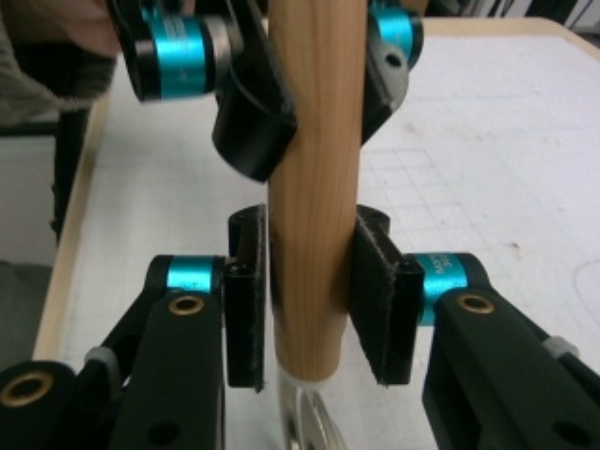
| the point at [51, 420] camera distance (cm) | 4.5 |
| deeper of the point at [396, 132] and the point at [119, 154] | point at [396, 132] |
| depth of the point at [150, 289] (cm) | 7.2 |
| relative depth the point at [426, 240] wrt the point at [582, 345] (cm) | 3.9 |
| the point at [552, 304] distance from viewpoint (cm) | 23.4 |
